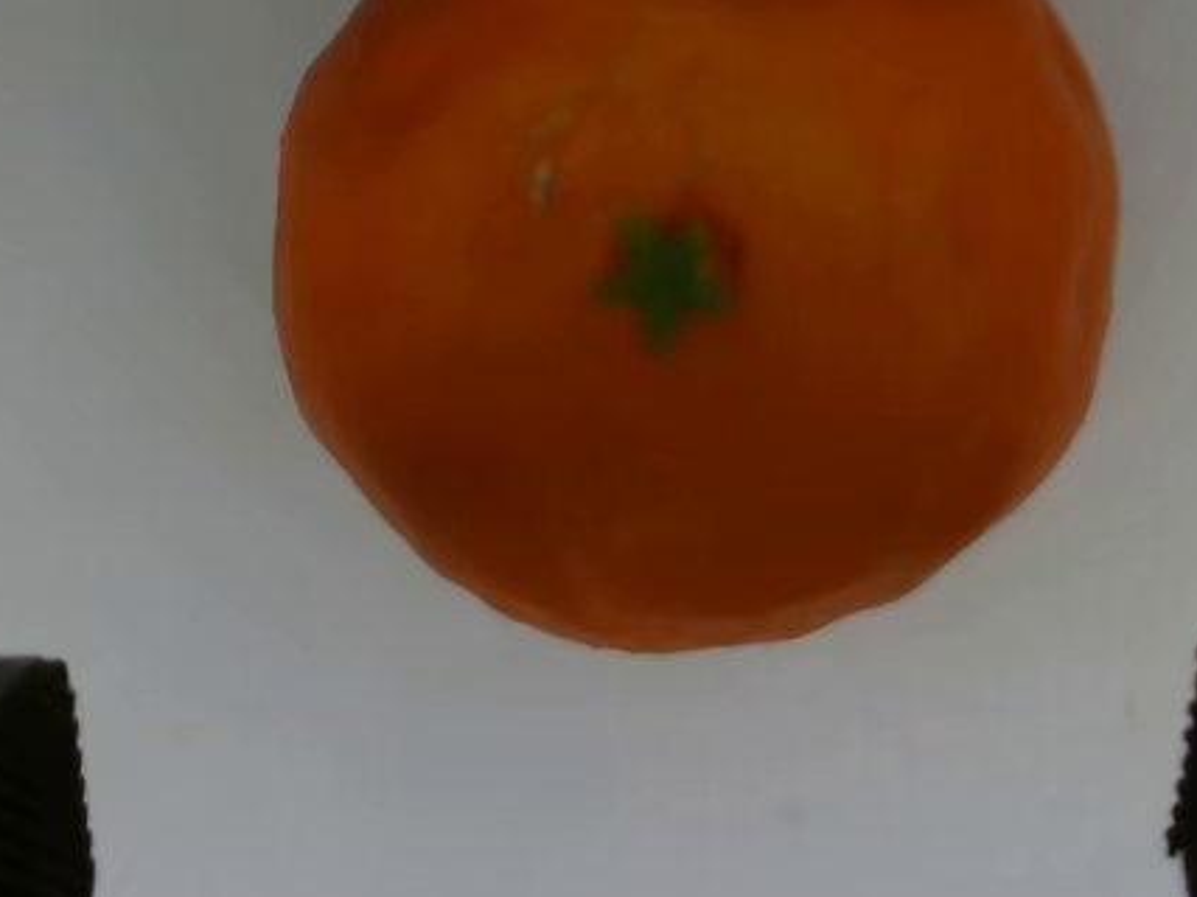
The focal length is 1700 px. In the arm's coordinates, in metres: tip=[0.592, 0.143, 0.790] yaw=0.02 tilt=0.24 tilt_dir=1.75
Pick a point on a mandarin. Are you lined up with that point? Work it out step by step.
Mandarin: at (696, 242)
Where the gripper would land: (646, 621)
Offset right in the image ≈ 0.004 m
Offset up in the image ≈ 0.031 m
Image right, in the arm's axes = (cos(yaw), sin(yaw)) = (cos(0.02), sin(0.02)) = (1.000, 0.020)
Image up, in the arm's axes = (-sin(yaw), cos(yaw)) = (-0.020, 1.000)
Move = offset right × image right + offset up × image up = 0.004 × (1.000, 0.020) + 0.031 × (-0.020, 1.000) = (0.003, 0.031) m
New position = tip + move = (0.592, 0.143) + (0.003, 0.031) = (0.595, 0.174) m
Distance to move = √(0.003² + 0.031²) = 0.031 m
Lined up (within 0.02 m)? 0.031 ≥ 0.02, so no
